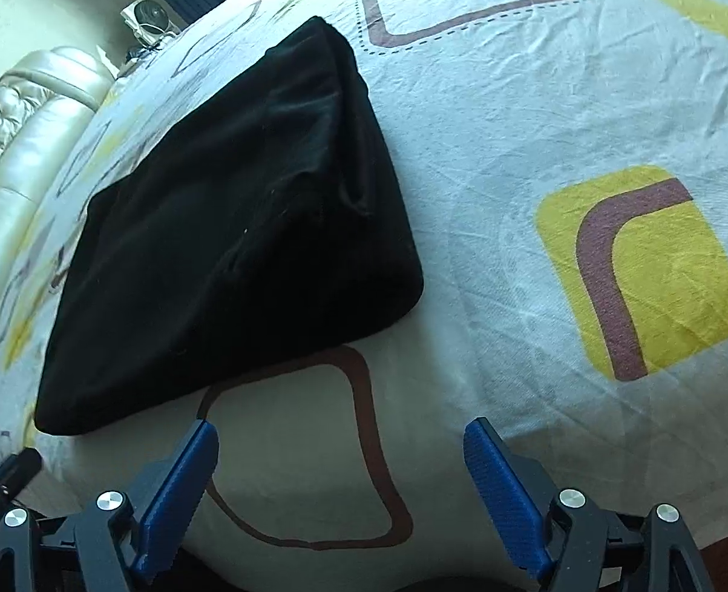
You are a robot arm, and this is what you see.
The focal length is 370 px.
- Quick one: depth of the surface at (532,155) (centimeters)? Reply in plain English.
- It's 14.1 cm away.
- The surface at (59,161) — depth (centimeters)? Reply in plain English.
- That's 100.9 cm.
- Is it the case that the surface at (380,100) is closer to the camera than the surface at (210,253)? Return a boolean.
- false
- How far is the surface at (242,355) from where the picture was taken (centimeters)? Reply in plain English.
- Its depth is about 13.3 cm.
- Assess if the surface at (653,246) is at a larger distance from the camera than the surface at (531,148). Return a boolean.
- false
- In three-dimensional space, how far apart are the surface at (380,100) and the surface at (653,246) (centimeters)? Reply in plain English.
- About 17.0 cm apart.
